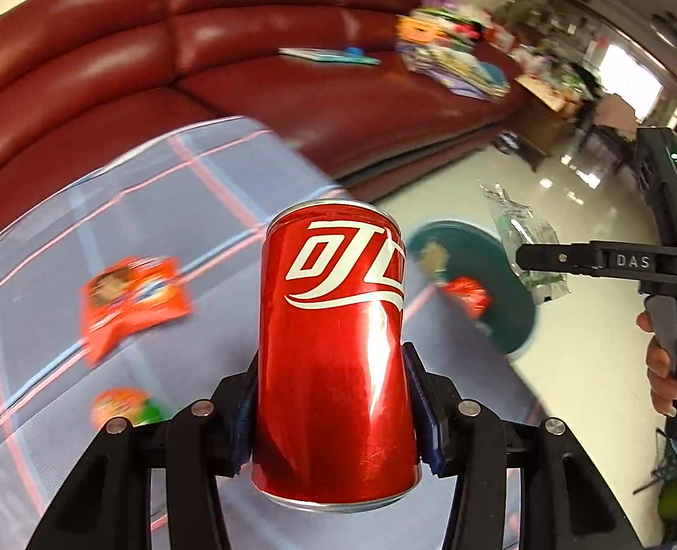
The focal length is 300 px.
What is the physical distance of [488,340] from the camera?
0.860 feet

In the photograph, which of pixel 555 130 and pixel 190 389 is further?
pixel 555 130

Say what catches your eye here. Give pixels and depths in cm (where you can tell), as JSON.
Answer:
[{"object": "orange packet", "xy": [137, 298], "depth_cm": 20.0}, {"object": "red sofa", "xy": [144, 56], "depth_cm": 56.7}, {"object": "red can", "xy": [334, 352], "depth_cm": 8.3}, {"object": "blue checked cloth", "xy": [46, 362]}]

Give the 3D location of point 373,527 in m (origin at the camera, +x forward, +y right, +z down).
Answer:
(0.158, 0.025, 0.176)

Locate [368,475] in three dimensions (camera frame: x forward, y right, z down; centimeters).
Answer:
(6.8, 0.8, 5.4)

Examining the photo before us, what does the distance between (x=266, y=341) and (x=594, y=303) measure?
153.6 centimetres

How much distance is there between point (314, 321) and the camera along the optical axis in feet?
0.286

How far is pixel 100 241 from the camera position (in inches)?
9.81

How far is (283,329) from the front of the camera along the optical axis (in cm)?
8.8

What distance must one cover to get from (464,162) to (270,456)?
166.6 centimetres

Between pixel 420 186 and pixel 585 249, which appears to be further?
pixel 420 186

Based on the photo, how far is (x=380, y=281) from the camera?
96mm

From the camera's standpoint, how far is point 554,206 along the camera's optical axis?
1440 millimetres

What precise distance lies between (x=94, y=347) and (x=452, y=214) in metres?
1.201

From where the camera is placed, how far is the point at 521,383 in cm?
24.0

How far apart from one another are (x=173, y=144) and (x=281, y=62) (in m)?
0.643

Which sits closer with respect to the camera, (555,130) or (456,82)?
(456,82)

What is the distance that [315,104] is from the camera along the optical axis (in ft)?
2.023
